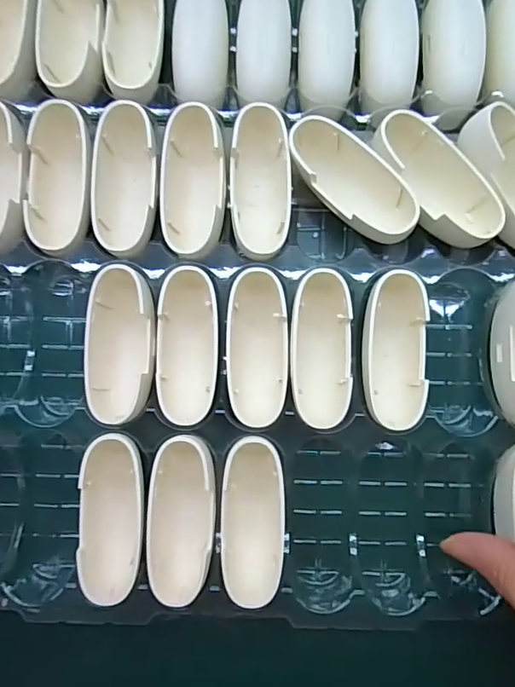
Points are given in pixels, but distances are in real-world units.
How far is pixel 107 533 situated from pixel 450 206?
0.219m

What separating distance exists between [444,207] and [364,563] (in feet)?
0.568

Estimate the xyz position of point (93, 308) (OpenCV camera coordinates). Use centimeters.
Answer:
(-7.3, -1.5, 22.1)

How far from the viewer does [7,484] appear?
23.9 centimetres

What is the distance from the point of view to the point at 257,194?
0.811ft

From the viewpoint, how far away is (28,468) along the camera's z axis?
0.237 m

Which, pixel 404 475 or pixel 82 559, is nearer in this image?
pixel 82 559

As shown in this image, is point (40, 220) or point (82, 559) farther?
point (40, 220)

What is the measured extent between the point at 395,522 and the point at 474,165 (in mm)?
168

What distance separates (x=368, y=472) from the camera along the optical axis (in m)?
0.240

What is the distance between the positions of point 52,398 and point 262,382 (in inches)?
4.04

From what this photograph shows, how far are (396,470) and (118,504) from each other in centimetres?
13.3

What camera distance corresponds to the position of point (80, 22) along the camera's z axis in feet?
0.836

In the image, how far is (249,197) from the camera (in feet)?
0.808

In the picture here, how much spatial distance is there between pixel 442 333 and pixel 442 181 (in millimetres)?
73

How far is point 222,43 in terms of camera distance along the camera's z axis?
0.814ft

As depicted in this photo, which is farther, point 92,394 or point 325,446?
point 325,446

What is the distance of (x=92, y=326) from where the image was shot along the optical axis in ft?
0.726

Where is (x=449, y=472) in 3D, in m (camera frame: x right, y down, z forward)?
(0.093, 0.062, 0.241)

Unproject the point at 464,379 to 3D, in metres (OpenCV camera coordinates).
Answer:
(0.101, 0.018, 0.243)

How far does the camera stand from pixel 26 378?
0.237 meters
